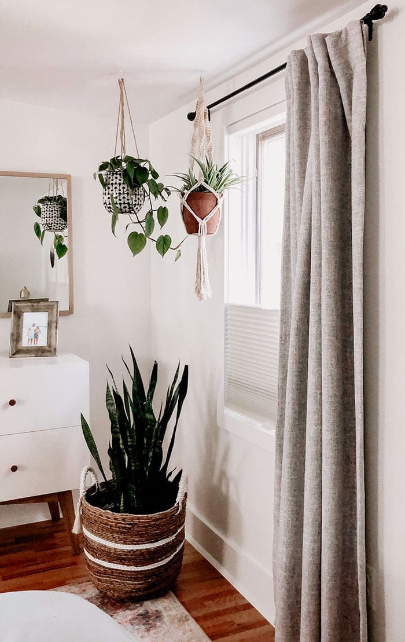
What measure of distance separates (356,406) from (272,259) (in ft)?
3.38

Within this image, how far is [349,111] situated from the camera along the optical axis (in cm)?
179

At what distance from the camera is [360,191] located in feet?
5.72

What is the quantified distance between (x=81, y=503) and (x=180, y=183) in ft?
5.52

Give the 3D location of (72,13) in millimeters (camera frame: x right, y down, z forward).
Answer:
(-424, -1004, 1927)

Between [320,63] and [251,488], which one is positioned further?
[251,488]

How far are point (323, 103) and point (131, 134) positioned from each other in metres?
1.84

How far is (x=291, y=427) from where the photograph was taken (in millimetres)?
1956

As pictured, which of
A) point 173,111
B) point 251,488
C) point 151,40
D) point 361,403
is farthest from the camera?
point 173,111

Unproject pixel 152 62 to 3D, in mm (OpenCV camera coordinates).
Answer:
(-204, -1050, 2400)

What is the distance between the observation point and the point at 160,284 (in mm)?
3396

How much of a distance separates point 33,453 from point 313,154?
73.5 inches

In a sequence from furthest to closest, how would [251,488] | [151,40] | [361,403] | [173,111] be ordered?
[173,111] → [251,488] → [151,40] → [361,403]

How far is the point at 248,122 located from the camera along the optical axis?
247 centimetres

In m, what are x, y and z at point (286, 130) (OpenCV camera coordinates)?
(0.29, -0.65, 2.01)

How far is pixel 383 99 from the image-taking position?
1.75m

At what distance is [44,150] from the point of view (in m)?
3.17

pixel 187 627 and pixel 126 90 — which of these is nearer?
pixel 187 627

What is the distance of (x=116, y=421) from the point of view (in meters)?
2.69

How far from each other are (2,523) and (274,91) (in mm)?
2593

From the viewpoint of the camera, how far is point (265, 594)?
243 cm

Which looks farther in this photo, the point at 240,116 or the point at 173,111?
the point at 173,111

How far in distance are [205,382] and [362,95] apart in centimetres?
161
